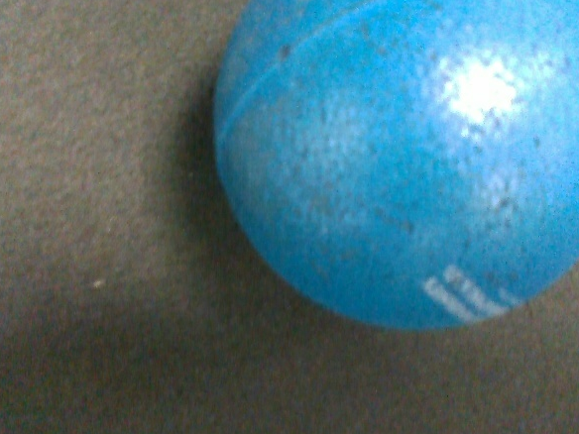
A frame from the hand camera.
1. What is the depth value of the ball at 417,151 (cm)? Leave out the unit.
6.6
2. what is distance of the point at 5,351 to the camera
Answer in cm. Leave out the unit.
12.7
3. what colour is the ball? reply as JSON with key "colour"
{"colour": "blue"}
4. Tell me the distance between the point at 252,122 and the ball at 417,151. Answer in cm. Leave out the unit.
2.2
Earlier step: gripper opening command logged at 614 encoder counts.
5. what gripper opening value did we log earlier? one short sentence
The gripper opening was logged at 614 encoder counts.
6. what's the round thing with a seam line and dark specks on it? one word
Ball
7. Which of the point at 304,48 and the point at 504,382 is the camera farther from?
point at 504,382
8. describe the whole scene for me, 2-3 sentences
A scuffed blue ball with a raised seam sits on a dull grey-brown surface, partly cut off by the frame. It has a bright glare spot near the upper right and some pale, blurry printing near the bottom. A small pale speck lies on the surface to the left.
